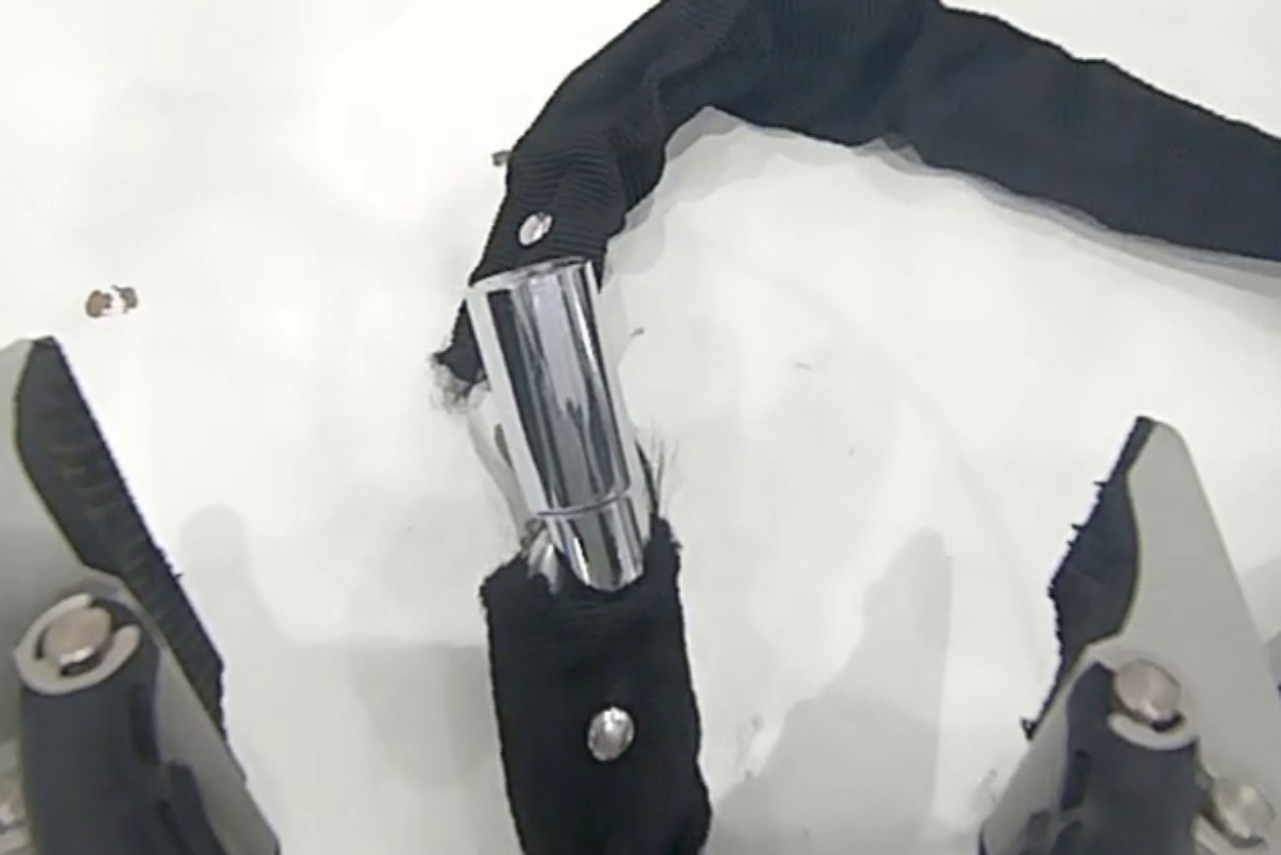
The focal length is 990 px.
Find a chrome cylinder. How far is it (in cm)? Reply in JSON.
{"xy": [562, 437], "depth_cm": 13.8}
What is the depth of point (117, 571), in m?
0.093
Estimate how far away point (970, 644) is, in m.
0.165
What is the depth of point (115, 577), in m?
0.092
